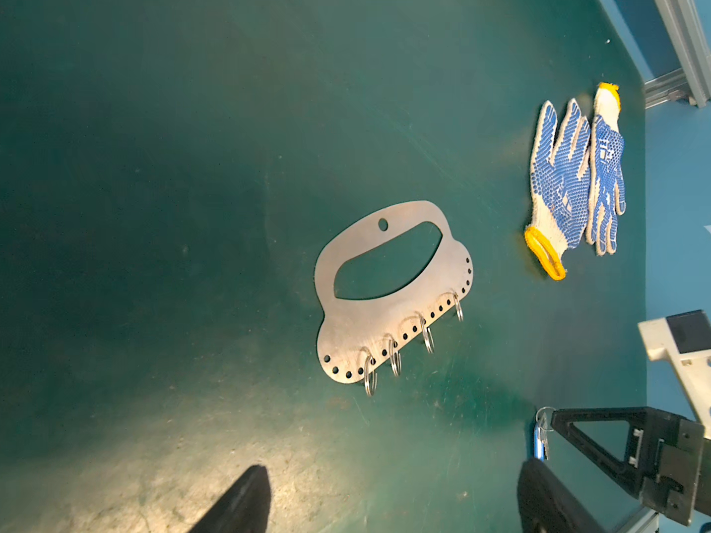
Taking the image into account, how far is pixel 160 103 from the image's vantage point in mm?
159

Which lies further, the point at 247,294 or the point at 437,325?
the point at 437,325

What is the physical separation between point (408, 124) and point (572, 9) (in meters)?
0.36

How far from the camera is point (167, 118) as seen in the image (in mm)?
160

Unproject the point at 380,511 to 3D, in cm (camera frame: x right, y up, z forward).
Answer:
(1.7, -14.6, 20.2)

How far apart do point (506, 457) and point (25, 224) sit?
13.46 inches

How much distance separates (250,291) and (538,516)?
144mm

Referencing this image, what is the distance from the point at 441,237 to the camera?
250mm

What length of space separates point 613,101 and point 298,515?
23.10 inches

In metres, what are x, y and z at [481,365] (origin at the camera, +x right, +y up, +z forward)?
(0.107, -0.079, 0.268)

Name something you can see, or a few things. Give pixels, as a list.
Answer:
- keyring (354, 324)

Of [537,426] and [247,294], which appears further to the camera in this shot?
[537,426]

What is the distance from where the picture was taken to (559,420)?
280 millimetres

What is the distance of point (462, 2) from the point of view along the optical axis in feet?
0.93

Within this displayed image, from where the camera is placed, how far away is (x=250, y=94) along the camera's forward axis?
180 mm

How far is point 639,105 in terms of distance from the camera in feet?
1.85

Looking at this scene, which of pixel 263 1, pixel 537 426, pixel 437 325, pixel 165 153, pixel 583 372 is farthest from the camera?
pixel 583 372

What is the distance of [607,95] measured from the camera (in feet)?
1.43
